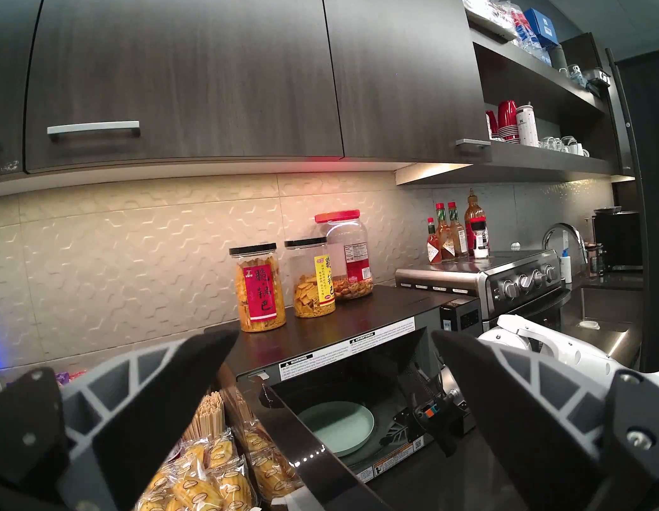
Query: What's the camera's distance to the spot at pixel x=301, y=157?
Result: 0.488 m.
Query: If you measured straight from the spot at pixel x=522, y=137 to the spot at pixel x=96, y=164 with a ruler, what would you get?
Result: 1.262 m.
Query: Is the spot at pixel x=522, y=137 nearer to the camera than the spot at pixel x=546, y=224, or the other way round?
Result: The spot at pixel x=522, y=137.
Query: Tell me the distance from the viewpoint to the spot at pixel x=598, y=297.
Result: 1.513 m.
